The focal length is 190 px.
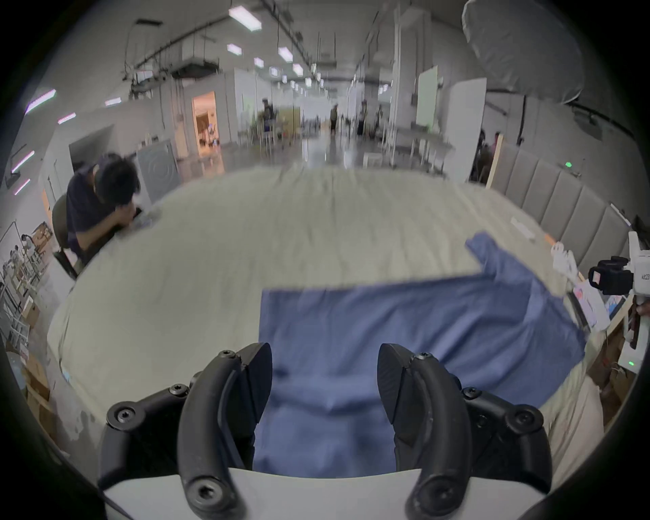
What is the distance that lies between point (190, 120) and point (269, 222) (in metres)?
7.890

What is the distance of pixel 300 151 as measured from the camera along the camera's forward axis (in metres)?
4.061

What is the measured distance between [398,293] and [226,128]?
7.619 meters

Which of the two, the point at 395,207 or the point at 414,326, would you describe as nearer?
the point at 414,326

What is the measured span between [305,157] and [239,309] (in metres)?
4.000

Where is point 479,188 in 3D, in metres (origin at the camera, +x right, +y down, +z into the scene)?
(0.936, -0.439, 0.868)

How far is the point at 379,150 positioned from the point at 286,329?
5.337 metres

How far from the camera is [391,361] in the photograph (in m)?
0.090

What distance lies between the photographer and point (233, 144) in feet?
18.054

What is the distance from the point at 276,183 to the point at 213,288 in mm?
548

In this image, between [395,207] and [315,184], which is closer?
[395,207]

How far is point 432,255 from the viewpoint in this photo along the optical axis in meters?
0.386

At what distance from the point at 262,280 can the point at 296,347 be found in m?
0.140

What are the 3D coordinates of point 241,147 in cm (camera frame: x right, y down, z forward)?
(-267.6, -364.3, 513.4)

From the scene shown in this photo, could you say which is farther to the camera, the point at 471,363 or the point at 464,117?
the point at 464,117

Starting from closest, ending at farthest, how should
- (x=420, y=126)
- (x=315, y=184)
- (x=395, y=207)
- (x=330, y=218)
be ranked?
1. (x=330, y=218)
2. (x=395, y=207)
3. (x=315, y=184)
4. (x=420, y=126)

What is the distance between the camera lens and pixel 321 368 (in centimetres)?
21.6

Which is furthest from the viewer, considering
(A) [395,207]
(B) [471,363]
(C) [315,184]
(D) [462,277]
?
(C) [315,184]

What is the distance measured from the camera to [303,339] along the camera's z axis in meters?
0.247

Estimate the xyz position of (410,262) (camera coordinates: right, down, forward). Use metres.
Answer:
(0.173, 0.004, 0.366)

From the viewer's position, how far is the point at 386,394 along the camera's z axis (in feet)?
0.282

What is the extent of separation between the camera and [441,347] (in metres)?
0.228

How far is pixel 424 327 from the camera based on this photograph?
0.840ft
